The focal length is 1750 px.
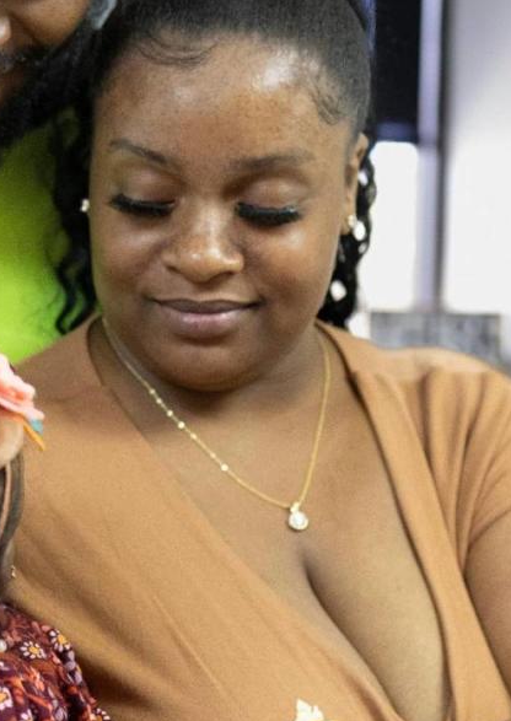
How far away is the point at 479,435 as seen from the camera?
4.67 ft

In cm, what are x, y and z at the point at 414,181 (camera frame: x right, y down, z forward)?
(64, -72, 707)

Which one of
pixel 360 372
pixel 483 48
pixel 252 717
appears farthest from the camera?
pixel 483 48

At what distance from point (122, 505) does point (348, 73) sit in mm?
392

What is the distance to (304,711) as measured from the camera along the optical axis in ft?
3.55

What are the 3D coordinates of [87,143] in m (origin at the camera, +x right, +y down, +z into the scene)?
(-0.14, -0.18, 1.42)

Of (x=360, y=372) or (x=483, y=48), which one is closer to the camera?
(x=360, y=372)

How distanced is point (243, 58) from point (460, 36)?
5.82 metres

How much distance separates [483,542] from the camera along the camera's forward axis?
1385 millimetres

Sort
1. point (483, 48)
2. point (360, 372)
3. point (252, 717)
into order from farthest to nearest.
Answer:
point (483, 48)
point (360, 372)
point (252, 717)

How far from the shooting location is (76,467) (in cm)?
132

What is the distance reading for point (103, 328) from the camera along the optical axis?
1.43m

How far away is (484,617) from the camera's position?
1.37m

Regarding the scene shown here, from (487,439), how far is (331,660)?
0.25 meters

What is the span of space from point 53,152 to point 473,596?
501 mm

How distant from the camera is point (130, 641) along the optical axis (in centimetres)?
126

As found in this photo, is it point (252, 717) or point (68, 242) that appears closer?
point (252, 717)

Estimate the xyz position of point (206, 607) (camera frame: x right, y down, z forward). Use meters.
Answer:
(-0.04, 0.18, 1.28)

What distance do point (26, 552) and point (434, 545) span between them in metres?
0.32

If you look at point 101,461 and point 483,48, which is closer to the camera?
point 101,461

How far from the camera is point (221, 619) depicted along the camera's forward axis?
127cm

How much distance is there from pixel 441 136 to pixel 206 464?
586 centimetres

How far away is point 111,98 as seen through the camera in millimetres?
1340
